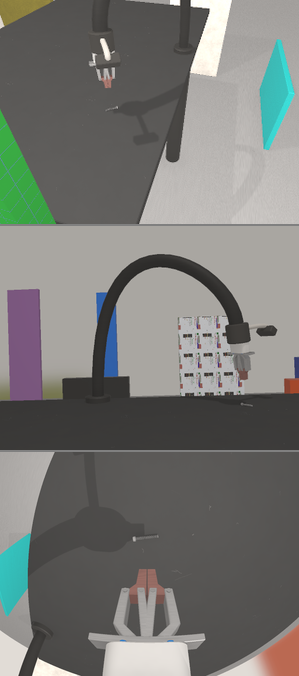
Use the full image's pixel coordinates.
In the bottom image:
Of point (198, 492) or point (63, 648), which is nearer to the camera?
point (198, 492)

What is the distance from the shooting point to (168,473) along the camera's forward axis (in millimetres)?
178

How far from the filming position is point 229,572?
0.27 m

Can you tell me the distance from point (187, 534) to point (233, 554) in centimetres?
10.3

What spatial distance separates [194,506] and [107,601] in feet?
0.84

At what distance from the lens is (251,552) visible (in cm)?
24.5

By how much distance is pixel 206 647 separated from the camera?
0.46 meters

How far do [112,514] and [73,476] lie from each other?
87mm

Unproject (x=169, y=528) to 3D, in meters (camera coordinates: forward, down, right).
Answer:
(0.223, -0.055, 0.030)

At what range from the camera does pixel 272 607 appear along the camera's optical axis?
0.35 meters

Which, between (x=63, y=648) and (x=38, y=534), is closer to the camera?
(x=38, y=534)

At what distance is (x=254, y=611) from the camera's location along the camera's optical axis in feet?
1.16

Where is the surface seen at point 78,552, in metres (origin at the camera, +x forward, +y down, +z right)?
(0.244, -0.020, -0.127)

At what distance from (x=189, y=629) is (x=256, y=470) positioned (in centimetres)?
40.6

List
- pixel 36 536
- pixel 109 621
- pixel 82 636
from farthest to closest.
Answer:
pixel 82 636 → pixel 109 621 → pixel 36 536

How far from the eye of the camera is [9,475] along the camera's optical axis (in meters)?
0.67

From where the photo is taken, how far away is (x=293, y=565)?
26.5cm
